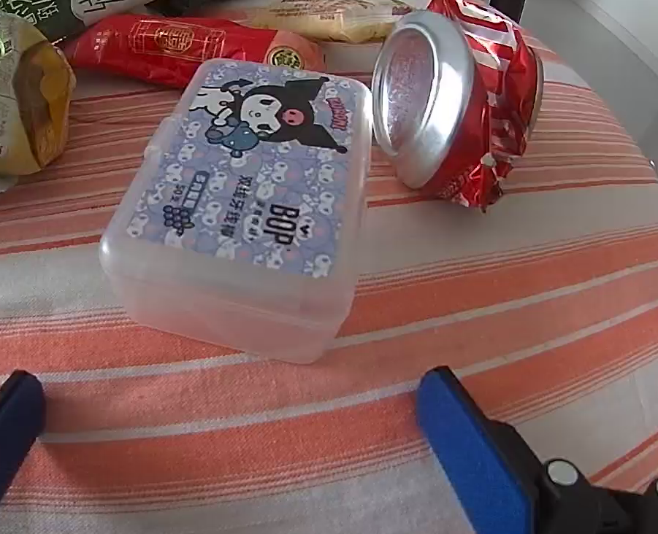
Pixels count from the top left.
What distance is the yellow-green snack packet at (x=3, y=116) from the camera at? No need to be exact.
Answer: 10 cm
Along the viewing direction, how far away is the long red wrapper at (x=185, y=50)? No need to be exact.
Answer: 16 cm
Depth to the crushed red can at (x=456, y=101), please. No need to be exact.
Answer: 12 cm
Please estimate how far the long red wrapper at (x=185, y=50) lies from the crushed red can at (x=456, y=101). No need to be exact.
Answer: 11 cm
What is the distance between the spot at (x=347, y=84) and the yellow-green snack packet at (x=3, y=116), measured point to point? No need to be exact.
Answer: 11 cm
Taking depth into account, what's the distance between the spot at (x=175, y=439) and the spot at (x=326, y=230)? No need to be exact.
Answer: 6 cm
